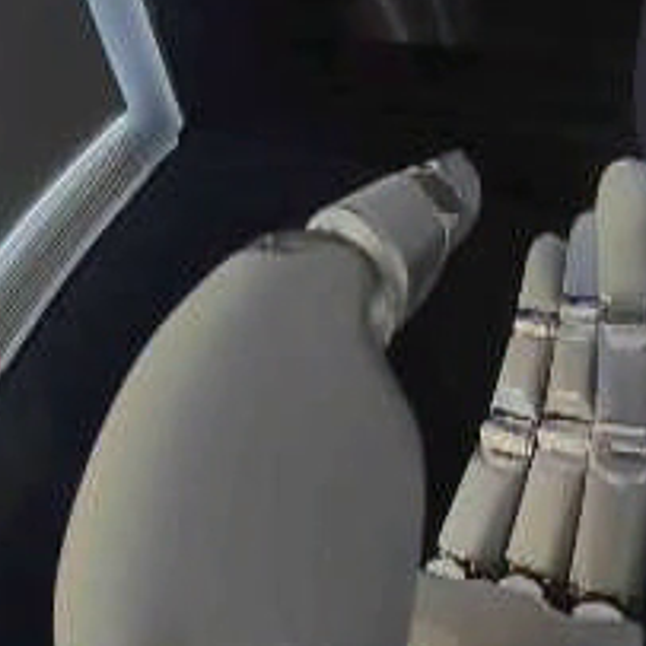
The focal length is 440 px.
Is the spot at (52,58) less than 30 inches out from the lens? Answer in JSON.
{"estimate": false}
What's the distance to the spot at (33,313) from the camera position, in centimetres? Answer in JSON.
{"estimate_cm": 126.4}
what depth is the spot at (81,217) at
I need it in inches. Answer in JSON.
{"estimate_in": 58.1}
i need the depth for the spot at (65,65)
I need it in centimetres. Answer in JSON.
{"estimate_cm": 156.8}
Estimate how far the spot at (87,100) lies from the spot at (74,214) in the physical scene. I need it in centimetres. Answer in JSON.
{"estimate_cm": 47.0}
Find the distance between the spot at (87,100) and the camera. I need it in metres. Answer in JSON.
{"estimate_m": 1.631}
